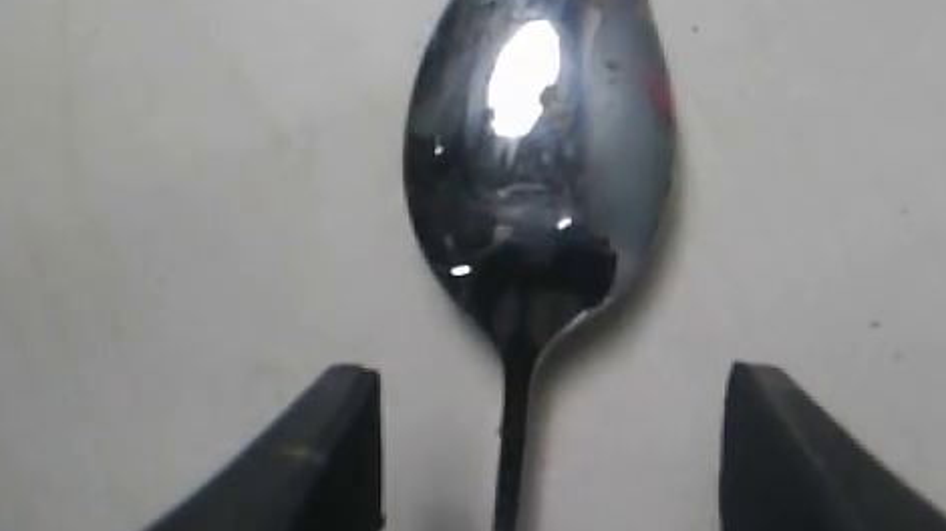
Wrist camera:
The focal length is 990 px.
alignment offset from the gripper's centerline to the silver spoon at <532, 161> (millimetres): 3 left, then 25 up
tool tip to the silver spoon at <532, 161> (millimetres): 38
